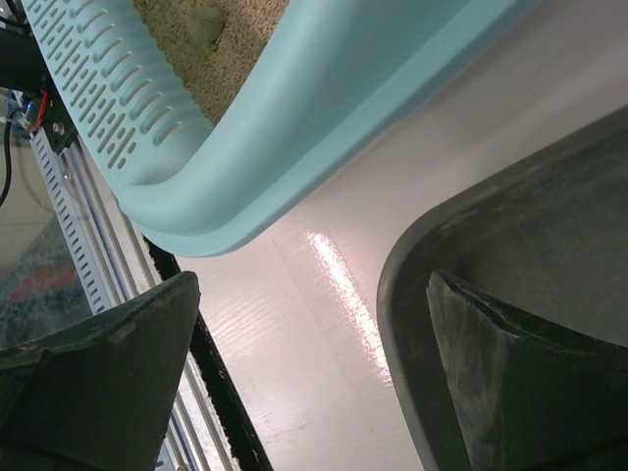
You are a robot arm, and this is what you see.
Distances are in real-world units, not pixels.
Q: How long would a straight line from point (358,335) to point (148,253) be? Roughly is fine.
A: Approx. 237 millimetres
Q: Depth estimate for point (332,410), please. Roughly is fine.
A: Approx. 294 millimetres
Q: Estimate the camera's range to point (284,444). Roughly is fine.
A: Approx. 320 millimetres
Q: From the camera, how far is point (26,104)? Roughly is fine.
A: Approx. 483 millimetres
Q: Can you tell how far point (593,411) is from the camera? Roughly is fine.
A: Approx. 62 millimetres
